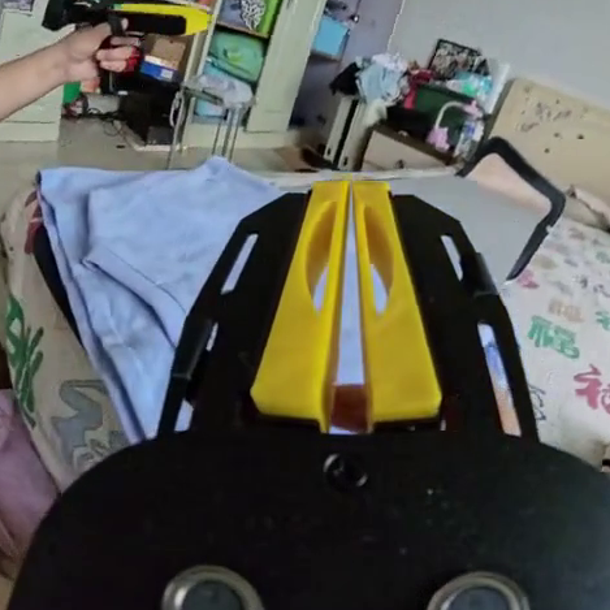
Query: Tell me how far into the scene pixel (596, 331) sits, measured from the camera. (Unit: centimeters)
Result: Pixel (596, 331) sits about 65 cm away.
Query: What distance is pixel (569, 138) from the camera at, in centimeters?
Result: Roughly 184 cm.
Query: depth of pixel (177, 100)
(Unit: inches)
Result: Close to 70 in.
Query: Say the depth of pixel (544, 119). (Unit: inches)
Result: Around 75 in.
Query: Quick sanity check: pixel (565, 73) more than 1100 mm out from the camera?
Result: yep
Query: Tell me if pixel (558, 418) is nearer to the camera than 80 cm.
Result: yep
